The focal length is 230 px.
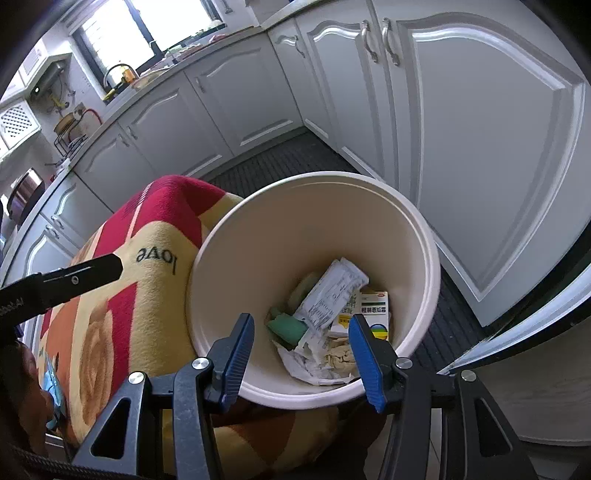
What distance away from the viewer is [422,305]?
0.160 m

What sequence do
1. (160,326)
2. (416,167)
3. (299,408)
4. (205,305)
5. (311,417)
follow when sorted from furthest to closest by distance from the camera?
(416,167) > (311,417) > (205,305) > (160,326) > (299,408)

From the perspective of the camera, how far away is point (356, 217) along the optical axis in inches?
11.62

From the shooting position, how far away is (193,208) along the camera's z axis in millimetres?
329

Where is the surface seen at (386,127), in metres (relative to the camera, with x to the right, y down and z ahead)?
(0.231, -0.347, 0.485)

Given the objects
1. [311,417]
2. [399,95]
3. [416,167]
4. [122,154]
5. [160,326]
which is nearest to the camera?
[160,326]

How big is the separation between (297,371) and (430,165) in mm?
488

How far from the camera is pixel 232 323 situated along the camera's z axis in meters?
0.285

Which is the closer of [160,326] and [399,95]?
[160,326]

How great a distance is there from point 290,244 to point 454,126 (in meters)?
0.360

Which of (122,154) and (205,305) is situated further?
(122,154)

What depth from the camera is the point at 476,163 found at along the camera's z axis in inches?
10.58

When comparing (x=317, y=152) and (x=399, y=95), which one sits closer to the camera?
(x=399, y=95)

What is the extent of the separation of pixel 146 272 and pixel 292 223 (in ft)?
0.706

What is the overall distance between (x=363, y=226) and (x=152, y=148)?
4.339 ft

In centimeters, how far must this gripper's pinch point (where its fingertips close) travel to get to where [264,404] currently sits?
8.2

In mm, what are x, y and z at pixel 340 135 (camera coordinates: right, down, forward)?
(178, -519, 825)

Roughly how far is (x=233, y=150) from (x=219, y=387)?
1.423 metres

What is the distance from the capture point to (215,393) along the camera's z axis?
6.4cm

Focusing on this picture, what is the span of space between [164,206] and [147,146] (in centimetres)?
117.3

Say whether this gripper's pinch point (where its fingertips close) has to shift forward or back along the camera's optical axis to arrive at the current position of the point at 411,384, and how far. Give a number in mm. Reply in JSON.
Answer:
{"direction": "back", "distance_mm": 68}

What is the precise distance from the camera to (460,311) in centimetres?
48.9

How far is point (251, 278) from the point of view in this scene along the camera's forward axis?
0.347m

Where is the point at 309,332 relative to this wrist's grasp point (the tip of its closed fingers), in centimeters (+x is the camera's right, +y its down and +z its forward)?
(1.9, 8.2, 23.4)

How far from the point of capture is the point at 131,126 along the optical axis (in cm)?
84.1

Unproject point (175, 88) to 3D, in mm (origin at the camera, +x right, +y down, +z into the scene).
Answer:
(-641, -908, 805)

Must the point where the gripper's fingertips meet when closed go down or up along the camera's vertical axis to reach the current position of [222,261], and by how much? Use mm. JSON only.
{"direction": "up", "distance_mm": 36}
